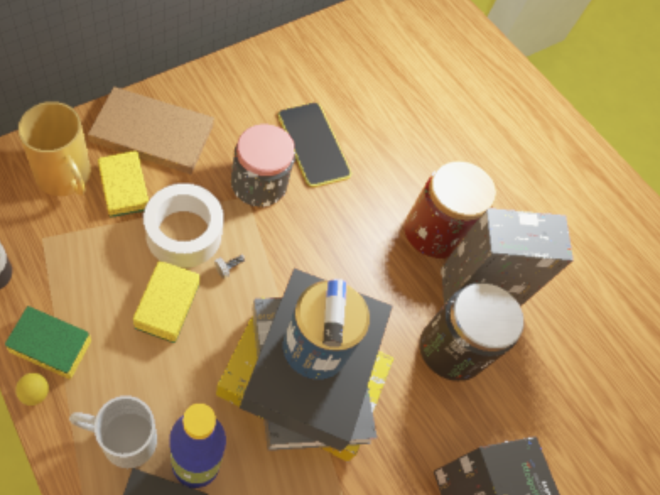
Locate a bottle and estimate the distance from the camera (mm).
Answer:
(196, 446), 678 mm

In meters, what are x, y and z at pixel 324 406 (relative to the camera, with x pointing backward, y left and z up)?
(-0.773, 0.008, -0.173)

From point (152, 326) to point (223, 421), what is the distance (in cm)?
15.0

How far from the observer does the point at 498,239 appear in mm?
868

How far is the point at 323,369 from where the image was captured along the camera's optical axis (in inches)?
29.41

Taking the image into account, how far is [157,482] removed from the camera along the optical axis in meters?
0.80

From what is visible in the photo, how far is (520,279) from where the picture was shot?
0.92m

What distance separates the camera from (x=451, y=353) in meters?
0.89

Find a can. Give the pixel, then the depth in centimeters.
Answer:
[311,333], 69.0 centimeters

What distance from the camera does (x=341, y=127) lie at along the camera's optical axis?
111.6 cm

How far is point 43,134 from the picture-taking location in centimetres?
95.2

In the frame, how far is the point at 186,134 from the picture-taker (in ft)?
3.39

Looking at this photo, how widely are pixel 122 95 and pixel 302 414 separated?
584mm

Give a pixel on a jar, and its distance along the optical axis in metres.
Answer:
(262, 164), 0.942 metres

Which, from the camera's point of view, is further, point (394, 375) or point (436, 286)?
point (436, 286)

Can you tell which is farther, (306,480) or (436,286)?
(436,286)

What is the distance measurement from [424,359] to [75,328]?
45.9 centimetres

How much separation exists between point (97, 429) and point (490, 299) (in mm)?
484

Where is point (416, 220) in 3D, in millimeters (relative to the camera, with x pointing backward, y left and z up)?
(-997, -113, 38)

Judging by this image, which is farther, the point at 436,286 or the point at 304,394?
the point at 436,286
